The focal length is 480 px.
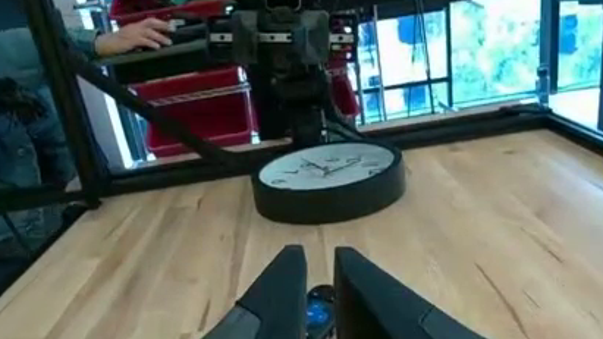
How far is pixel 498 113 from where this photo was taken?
78.1cm

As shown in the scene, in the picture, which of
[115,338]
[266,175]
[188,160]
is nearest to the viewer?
[115,338]

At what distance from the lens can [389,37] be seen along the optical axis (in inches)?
121.94

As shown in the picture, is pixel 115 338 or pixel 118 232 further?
pixel 118 232

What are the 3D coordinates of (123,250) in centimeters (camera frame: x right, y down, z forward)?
(-21.4, 9.7, 56.0)

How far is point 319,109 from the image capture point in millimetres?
733

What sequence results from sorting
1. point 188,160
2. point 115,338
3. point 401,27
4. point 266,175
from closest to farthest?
point 115,338 < point 266,175 < point 188,160 < point 401,27

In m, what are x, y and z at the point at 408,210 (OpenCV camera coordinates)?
(0.122, 0.047, 0.546)

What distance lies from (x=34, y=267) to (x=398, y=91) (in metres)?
2.900

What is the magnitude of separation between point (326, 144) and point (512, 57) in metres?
2.904

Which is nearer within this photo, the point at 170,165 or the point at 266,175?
the point at 266,175

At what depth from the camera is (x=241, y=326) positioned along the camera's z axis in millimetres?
68

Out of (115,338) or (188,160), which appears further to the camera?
(188,160)

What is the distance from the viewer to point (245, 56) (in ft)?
1.894

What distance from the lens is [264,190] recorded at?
0.580 meters

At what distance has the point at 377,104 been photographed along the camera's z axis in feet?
10.623

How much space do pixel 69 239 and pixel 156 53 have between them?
0.392 meters

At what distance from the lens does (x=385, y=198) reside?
1.847ft

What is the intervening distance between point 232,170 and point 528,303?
0.500 m

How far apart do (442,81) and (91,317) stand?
3.084 metres

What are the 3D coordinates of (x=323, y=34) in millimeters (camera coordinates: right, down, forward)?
(25, -158, 567)

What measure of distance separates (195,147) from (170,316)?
37.8 cm

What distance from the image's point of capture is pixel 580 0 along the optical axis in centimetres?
254.0
